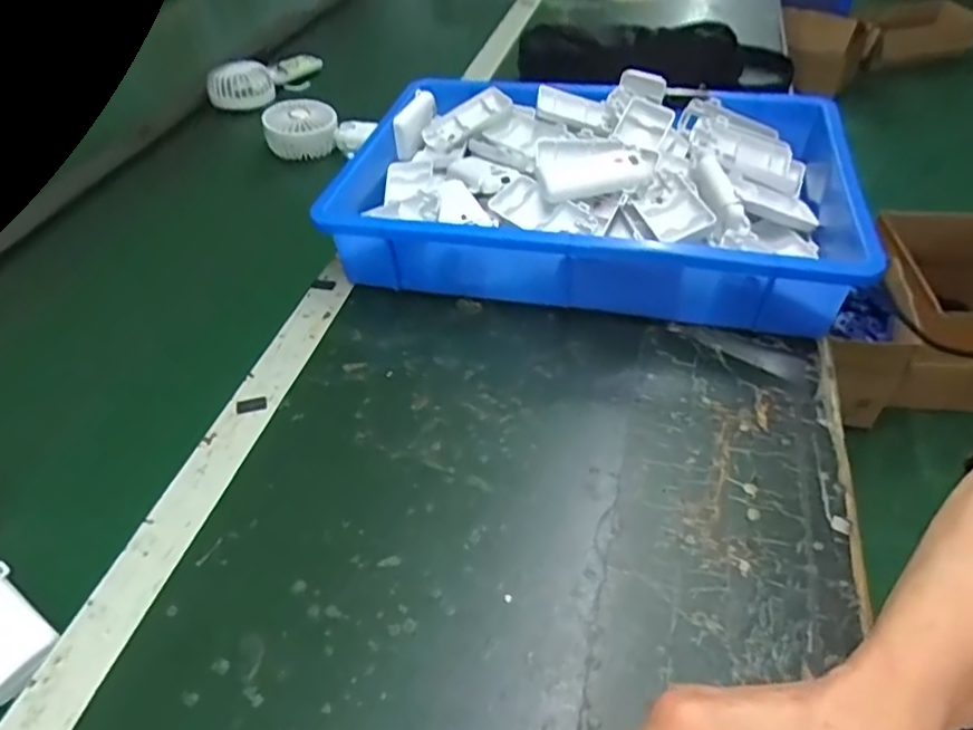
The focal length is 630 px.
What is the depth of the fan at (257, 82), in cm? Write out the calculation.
Edge pixels: (206, 80), (321, 69)
True size ≈ 16.8 cm
Size in the image = √((321 − 206)² + (80 − 69)²) = 116 px
Distance from the camera = focal length × true size ÷ size in the image = 630 × 16.8 ÷ 116 = 91.2 cm
